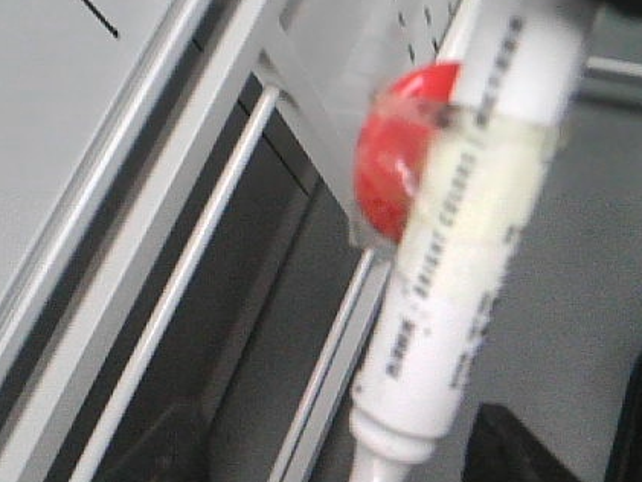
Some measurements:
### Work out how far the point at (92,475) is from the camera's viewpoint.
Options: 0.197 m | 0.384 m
0.384 m

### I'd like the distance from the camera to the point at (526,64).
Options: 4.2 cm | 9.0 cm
9.0 cm

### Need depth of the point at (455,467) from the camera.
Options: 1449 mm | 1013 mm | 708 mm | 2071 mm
1013 mm

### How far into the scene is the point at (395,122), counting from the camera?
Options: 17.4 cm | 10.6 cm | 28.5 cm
10.6 cm

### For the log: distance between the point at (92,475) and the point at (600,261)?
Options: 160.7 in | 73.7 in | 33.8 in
33.8 in

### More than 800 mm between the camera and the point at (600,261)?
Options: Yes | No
Yes

